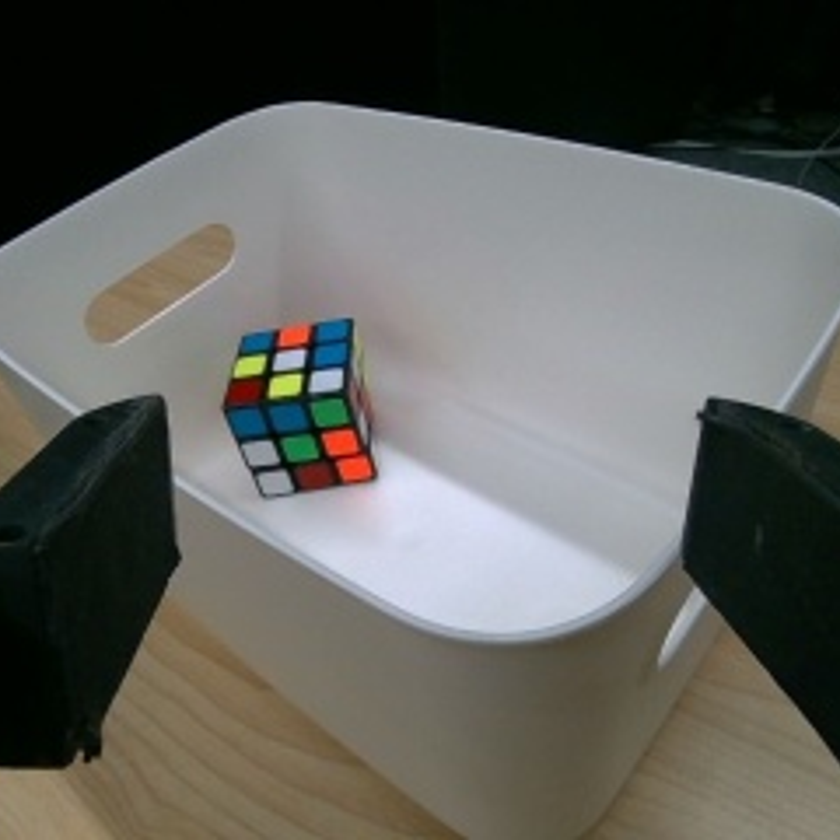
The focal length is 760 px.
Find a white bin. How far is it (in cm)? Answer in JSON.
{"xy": [579, 288], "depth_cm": 30.3}
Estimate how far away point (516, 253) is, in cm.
31.3
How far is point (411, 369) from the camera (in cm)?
39.6
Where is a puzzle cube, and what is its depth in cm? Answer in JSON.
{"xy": [295, 404], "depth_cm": 32.7}
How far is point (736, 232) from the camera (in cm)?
24.8
